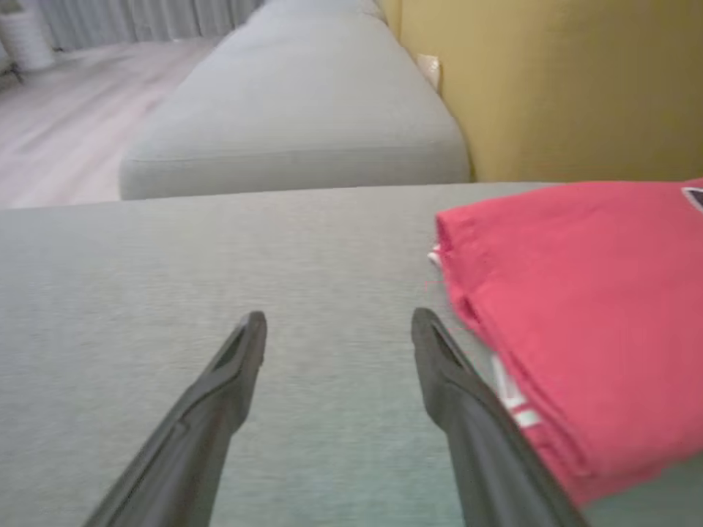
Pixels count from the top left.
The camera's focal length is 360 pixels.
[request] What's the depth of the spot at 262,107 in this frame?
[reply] 0.594 m
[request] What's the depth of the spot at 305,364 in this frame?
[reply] 0.195 m
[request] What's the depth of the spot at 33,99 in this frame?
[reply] 2.020 m
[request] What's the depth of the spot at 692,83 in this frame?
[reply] 0.427 m
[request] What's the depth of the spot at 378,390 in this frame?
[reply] 0.184 m
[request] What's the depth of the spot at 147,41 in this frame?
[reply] 3.185 m
